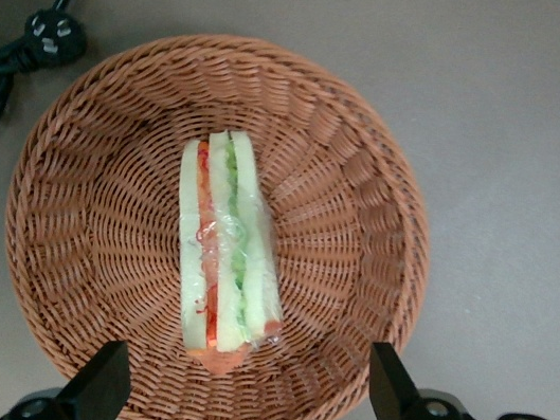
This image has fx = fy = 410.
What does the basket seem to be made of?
Woven wicker
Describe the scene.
A round, reddish-brown woven basket sits on a plain grey surface, with a wrapped sandwich inside it. Black gripper parts show at the bottom edge, and a dark knotted object is in the top left corner.
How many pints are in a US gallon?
Eight pints
Find the real distance, not the image one, between the spot at pixel column 304, row 284 and the spot at pixel column 440, row 86. Measure in cm.
18.2 cm.
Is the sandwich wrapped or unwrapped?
Wrapped in clear film
Please report the distance between the lens and the spot at pixel column 556, row 17. Measure in cm.
29.1 cm.
